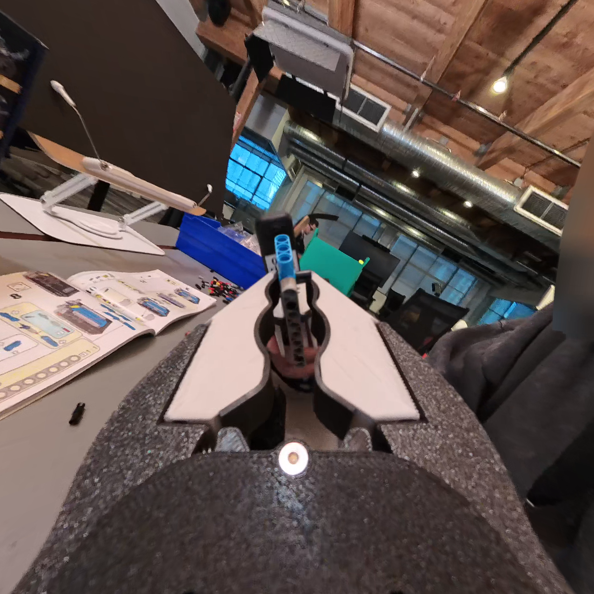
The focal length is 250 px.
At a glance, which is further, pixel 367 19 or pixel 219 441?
pixel 367 19

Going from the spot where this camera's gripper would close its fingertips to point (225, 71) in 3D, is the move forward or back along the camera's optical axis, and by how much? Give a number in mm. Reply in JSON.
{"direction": "forward", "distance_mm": 4817}

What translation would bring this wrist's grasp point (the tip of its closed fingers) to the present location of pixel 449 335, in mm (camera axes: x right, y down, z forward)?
(270, 83, 289)

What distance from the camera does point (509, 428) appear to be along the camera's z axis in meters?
0.28

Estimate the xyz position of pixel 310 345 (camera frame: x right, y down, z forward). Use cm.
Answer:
(1.5, 5.2, 26.9)

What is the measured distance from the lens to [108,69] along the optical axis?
0.36 metres

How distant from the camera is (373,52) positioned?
2.56 metres

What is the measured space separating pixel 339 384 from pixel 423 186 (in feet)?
19.57

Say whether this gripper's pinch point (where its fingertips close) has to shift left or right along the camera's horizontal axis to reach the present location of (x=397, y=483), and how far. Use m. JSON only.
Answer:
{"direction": "right", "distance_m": 0.019}

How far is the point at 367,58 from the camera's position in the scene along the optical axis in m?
3.41

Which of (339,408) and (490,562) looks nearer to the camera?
(490,562)

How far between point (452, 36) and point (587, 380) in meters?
3.28

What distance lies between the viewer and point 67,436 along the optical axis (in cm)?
16.5

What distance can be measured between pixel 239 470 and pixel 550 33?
3.82 metres

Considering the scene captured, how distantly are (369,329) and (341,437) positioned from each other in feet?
0.12

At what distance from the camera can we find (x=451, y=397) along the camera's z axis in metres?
0.07

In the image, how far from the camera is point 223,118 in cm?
60.8

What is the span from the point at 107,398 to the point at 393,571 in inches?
9.40

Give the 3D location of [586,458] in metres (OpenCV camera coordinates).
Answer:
(0.260, 0.145, 0.224)

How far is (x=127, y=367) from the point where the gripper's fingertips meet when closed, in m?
0.20

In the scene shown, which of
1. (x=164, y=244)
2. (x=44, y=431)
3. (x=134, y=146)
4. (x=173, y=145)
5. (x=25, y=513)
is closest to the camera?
(x=25, y=513)

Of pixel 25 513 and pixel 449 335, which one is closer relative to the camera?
pixel 25 513

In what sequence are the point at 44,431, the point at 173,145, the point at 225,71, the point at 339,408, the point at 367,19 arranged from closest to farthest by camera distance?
1. the point at 339,408
2. the point at 44,431
3. the point at 173,145
4. the point at 367,19
5. the point at 225,71

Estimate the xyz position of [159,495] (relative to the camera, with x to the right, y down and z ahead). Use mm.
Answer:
(-25, 37, 46)

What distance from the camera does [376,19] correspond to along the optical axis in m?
2.86

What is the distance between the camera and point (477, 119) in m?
3.34

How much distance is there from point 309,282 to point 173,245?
676 millimetres
